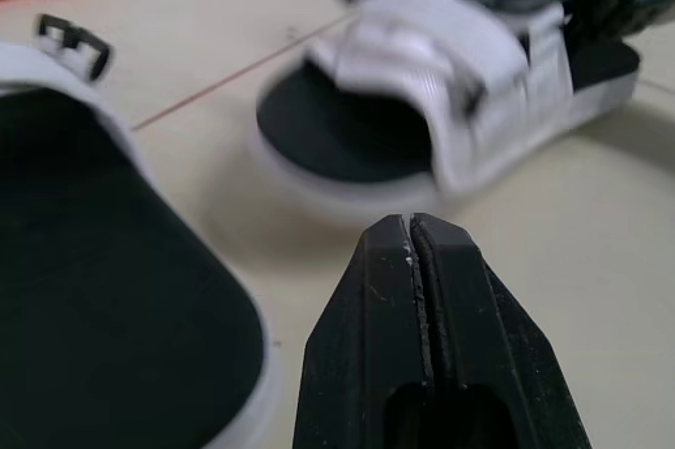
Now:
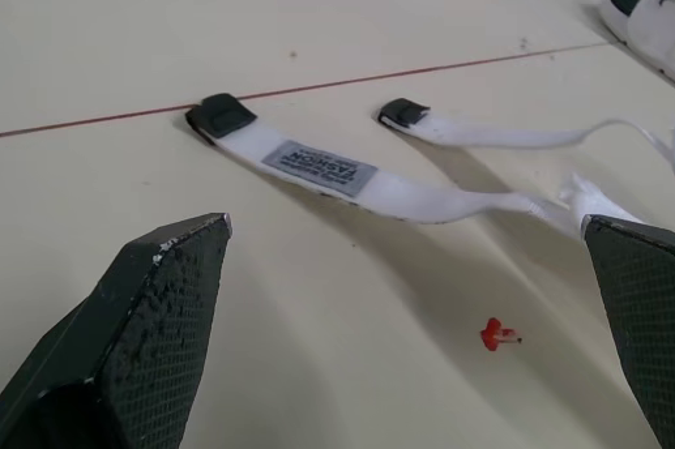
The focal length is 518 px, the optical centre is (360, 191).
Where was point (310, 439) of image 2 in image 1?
out of view
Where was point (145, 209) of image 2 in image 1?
out of view
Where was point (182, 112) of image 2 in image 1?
out of view
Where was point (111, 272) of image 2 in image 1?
on the gripper
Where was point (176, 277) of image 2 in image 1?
on the gripper
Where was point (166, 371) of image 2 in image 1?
on the gripper
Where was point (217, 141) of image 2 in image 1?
out of view
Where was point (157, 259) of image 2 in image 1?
on the gripper
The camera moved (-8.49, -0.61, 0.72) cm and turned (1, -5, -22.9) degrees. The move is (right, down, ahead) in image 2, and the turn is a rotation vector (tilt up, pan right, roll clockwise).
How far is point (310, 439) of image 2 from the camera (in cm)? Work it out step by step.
Match in image 1: out of view, so can't triangulate
Depth by eye ≈ 11.7 cm
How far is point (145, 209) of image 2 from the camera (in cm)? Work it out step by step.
Match in image 1: out of view, so can't triangulate
Depth by eye ≈ 15.4 cm
